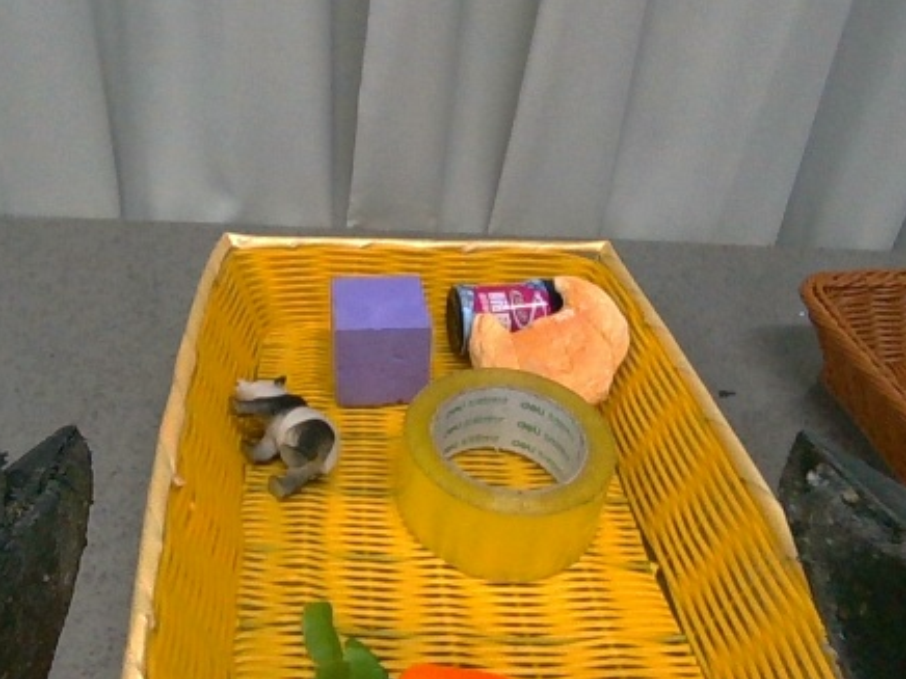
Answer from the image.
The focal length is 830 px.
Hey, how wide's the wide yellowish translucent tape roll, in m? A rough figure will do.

Approximately 0.10 metres

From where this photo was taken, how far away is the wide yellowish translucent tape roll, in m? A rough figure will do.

Approximately 0.40 metres

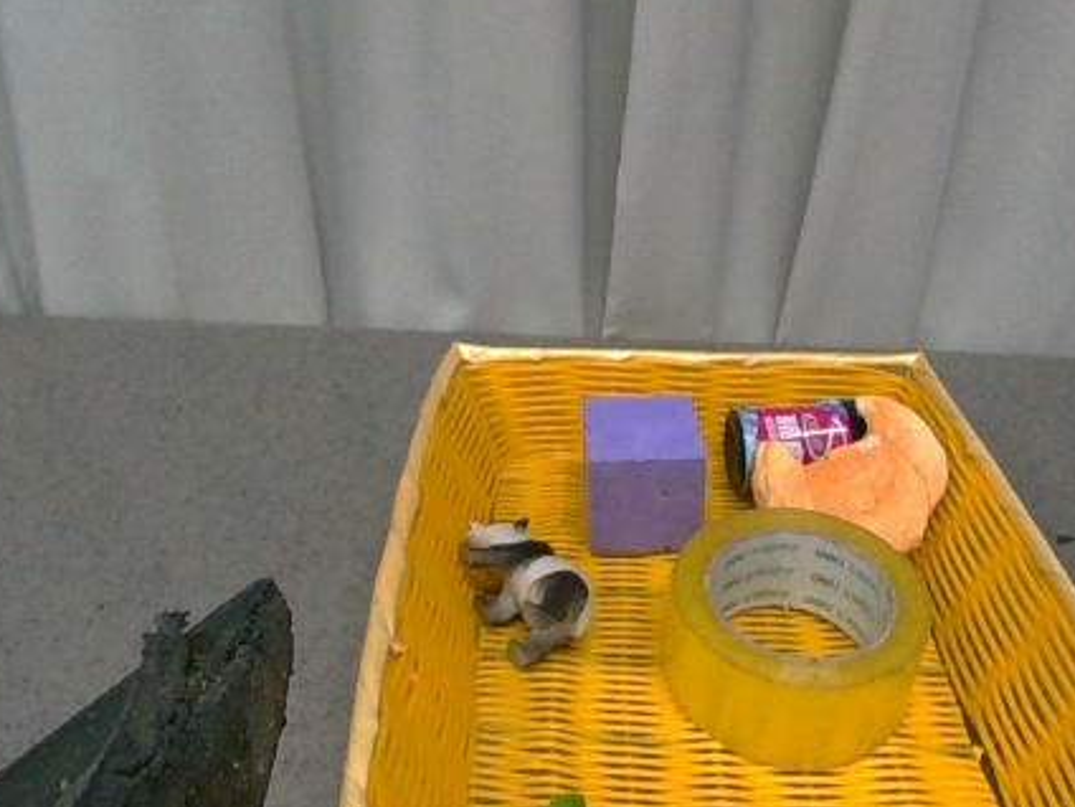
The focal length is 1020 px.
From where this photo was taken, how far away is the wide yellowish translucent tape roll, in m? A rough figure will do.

Approximately 0.40 metres

